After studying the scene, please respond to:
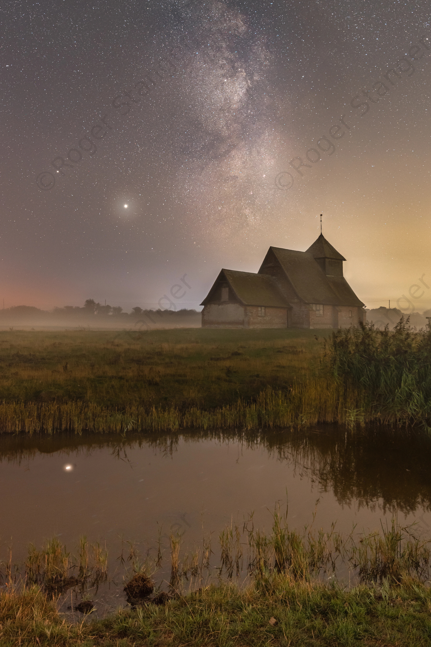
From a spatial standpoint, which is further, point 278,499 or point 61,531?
point 278,499

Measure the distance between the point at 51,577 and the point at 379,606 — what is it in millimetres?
2921

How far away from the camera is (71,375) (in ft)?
44.2

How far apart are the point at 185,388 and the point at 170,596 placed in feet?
28.7

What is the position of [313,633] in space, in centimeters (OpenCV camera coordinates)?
(69, 217, 288)

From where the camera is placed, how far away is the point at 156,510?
5.38 metres

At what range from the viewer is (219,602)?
10.7 ft

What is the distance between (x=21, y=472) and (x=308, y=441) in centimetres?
543

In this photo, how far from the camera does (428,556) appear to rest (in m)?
4.15

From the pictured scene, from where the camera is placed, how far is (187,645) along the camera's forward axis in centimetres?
281

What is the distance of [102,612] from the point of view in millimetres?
3344

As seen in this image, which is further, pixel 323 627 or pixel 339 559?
pixel 339 559

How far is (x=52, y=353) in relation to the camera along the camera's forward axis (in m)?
19.7

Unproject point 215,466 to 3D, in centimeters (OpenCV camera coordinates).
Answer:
(0, 246, 710)

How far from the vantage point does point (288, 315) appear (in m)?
39.9

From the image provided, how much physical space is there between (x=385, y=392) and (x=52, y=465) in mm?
7646

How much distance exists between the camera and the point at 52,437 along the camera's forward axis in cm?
897

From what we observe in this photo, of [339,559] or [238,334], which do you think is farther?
[238,334]

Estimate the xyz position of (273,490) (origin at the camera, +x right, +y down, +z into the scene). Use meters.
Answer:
(0.86, 2.47, 6.10)

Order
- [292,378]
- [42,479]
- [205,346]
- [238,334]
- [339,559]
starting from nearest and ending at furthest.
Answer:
1. [339,559]
2. [42,479]
3. [292,378]
4. [205,346]
5. [238,334]

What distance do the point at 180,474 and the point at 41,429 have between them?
172 inches

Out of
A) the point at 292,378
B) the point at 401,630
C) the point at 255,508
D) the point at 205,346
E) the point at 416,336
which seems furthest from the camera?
the point at 205,346

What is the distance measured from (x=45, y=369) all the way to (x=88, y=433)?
21.1 ft
